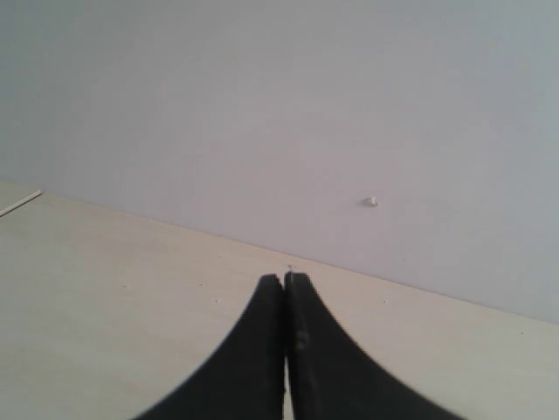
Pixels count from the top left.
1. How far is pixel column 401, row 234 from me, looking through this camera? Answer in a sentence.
Pixel column 401, row 234 sits about 679 mm away.
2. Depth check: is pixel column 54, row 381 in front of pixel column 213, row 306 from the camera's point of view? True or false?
true
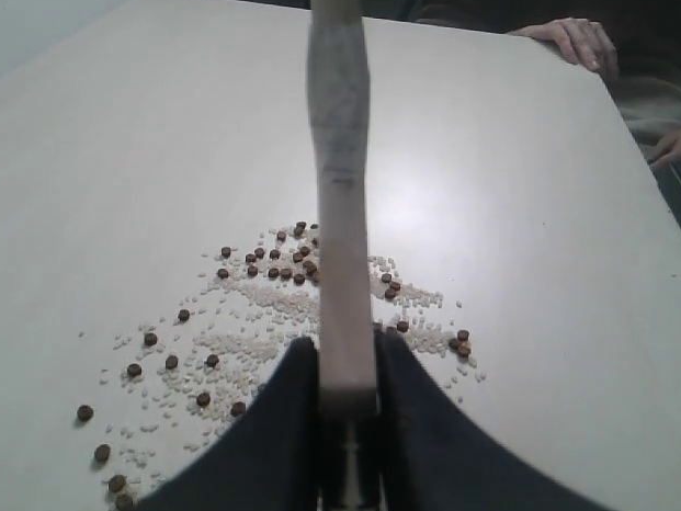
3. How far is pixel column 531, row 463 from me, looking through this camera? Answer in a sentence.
Pixel column 531, row 463 sits about 291 mm away.
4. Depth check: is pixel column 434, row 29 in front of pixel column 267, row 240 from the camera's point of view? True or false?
false
